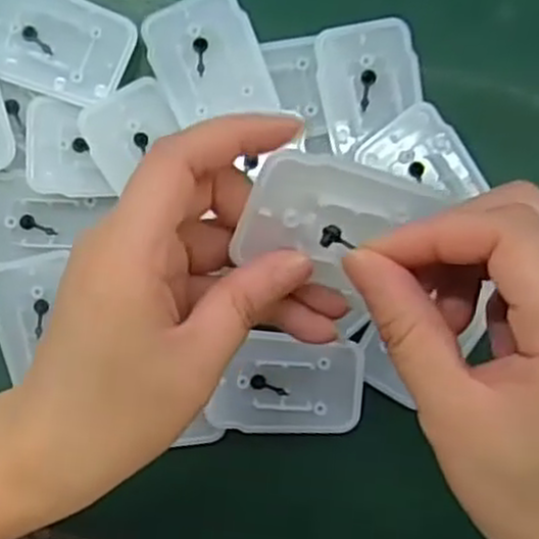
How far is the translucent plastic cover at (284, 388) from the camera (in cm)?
34.8
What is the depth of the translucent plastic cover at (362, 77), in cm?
33.5
